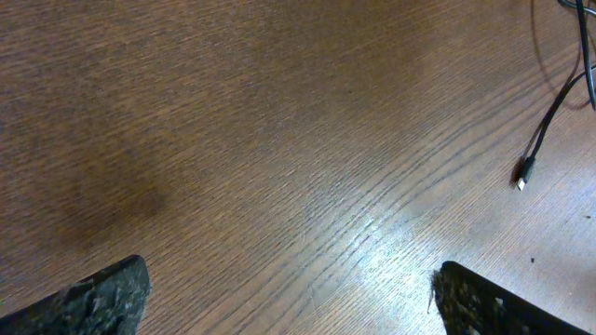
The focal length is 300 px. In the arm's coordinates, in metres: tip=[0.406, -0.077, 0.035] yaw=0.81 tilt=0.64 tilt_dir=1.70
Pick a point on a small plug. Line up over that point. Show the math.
Small plug: at (528, 162)
Going straight down, the gripper lands at: (252, 243)
Gap right in the picture ≈ 0.227 m
Gap up in the picture ≈ 0.043 m
Picture right, in the arm's axes = (cos(yaw), sin(yaw)) = (cos(0.81), sin(0.81)) = (0.689, 0.724)
Picture up, in the arm's axes = (-sin(yaw), cos(yaw)) = (-0.724, 0.689)
Move = gap right · picture right + gap up · picture up = 0.227 · (0.689, 0.724) + 0.043 · (-0.724, 0.689) = (0.125, 0.194) m
Goal = tip + move = (0.406, -0.077) + (0.125, 0.194) = (0.531, 0.117) m
Distance to move = √(0.125² + 0.194²) = 0.231 m
Lined up before moving (within 0.02 m)? 0.231 ≥ 0.02, so no
